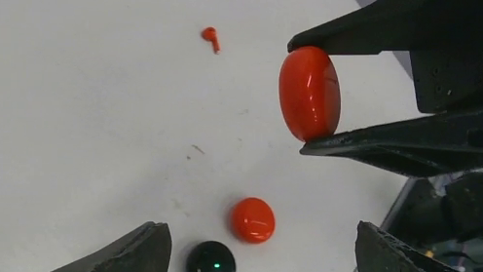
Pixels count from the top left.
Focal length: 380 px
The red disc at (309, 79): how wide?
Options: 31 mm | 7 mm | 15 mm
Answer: 31 mm
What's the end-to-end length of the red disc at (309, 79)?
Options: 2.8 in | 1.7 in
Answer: 1.7 in
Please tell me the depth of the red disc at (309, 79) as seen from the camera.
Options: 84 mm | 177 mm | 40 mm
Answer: 177 mm
